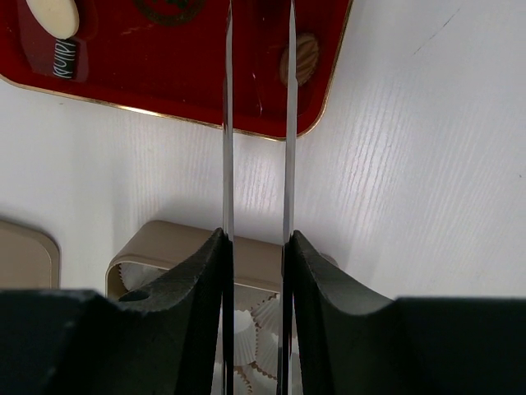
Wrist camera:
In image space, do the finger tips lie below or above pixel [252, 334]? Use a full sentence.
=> In the picture, the finger tips are above pixel [252, 334].
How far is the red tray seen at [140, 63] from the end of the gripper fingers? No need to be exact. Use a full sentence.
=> Measured at the fingertips, my distance to the red tray seen at [140, 63] is 16 cm.
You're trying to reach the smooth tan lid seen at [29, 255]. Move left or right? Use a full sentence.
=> In the photo, the smooth tan lid seen at [29, 255] is found to the left of the gripper.
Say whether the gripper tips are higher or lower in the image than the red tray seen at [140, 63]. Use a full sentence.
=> The gripper tips are lower in the image.
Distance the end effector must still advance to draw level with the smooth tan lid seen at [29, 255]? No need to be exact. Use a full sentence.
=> The smooth tan lid seen at [29, 255] lies ahead of the gripper tips, along the gripper axis, by 7 cm.
